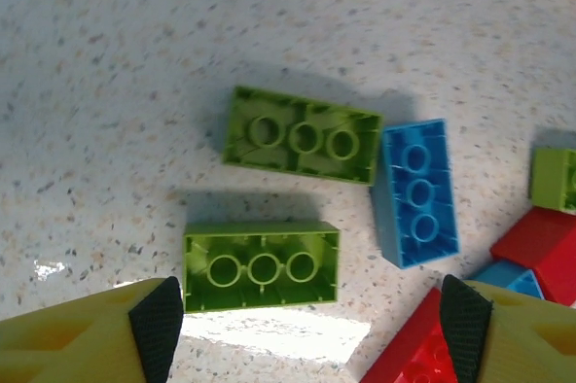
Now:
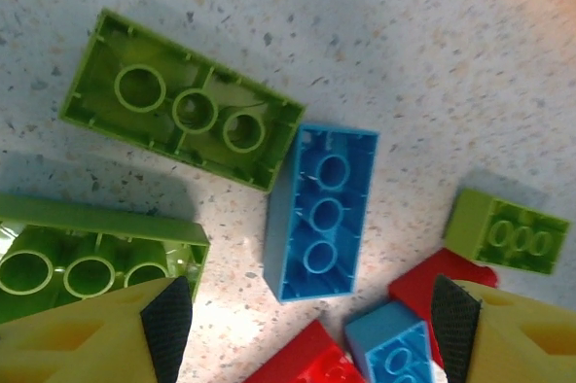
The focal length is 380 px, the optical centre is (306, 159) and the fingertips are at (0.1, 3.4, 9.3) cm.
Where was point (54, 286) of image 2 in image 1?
[243, 278]
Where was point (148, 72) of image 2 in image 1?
[268, 119]
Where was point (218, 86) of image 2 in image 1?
[317, 115]
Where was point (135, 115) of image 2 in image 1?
[267, 150]
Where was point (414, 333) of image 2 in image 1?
[524, 282]
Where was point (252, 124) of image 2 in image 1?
[347, 137]
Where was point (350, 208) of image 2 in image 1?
[439, 185]
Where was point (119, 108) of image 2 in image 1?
[255, 148]
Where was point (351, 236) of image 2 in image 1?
[445, 206]
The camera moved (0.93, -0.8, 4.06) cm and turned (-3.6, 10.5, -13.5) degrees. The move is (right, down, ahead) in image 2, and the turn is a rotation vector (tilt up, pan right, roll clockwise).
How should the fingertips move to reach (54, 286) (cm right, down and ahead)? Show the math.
Match in image 1: (243, 278)
Lens distortion: small
With the camera's turn undone = (243, 278) rotated by (3.6, -10.5, 13.5) degrees = (146, 231)
Shift in x = 146 - 54 = 92 px
Pixels from centre = 146 - 306 = -160 px
Depth = (focal length × move right - pixels from centre × move ahead) / shift = (380 × 0.93 - (-160) × 4.06) / 92 = (353.4 - (-649.6)) / 92 = 1003 / 92 = 10.9 cm
Right of the camera = (x - centre x) × depth / focal length = (54 - 306) × 10.9 / 380 = -7.2 cm
Down from the camera = (y - centre y) × depth / focal length = (286 - 159) × 10.9 / 380 = 3.6 cm
Offset = (right, down, depth) - fingertips = (-7.2, 3.6, 10.9) - (0.1, 3.4, 9.3) = (-7.3, 0.2, 1.6) cm
Between the fingers? no
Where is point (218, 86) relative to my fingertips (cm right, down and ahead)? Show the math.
Match in image 1: (317, 115)
Lens distortion: small
With the camera's turn undone = (317, 115) rotated by (3.6, -10.5, 13.5) degrees = (260, 86)
Shift in x = 260 - 218 = 42 px
Pixels from centre = 260 - 306 = -46 px
Depth = (focal length × move right - pixels from centre × move ahead) / shift = (380 × 0.93 - (-46) × 4.06) / 42 = (353.4 - (-186.76)) / 42 = 540.16 / 42 = 12.9 cm
Right of the camera = (x - centre x) × depth / focal length = (218 - 306) × 12.9 / 380 = -3.0 cm
Down from the camera = (y - centre y) × depth / focal length = (86 - 159) × 12.9 / 380 = -2.5 cm
Offset = (right, down, depth) - fingertips = (-3.0, -2.5, 12.9) - (0.1, 3.4, 9.3) = (-3.1, -5.9, 3.6) cm
Between the fingers? no
